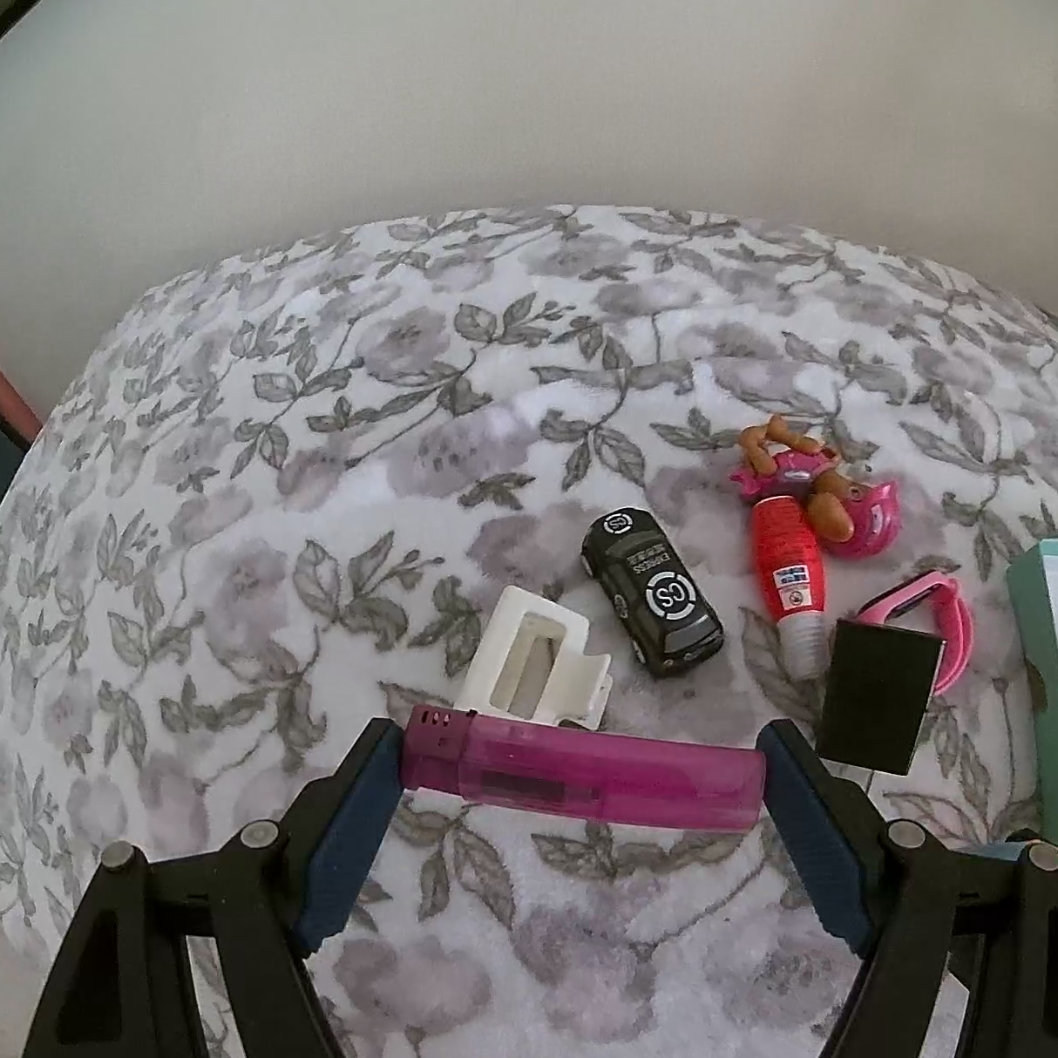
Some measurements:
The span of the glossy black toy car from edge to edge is 0.033 metres.
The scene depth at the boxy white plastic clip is 0.186 metres.
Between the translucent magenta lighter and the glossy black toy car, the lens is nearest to the translucent magenta lighter.
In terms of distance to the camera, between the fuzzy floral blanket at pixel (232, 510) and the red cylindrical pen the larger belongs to the fuzzy floral blanket.
